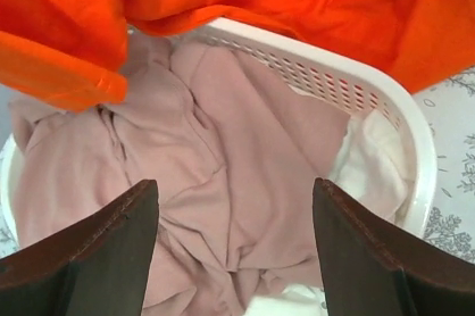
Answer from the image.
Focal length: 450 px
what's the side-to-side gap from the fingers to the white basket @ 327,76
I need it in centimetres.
6.3 cm right
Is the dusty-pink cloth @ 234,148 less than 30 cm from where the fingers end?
Yes
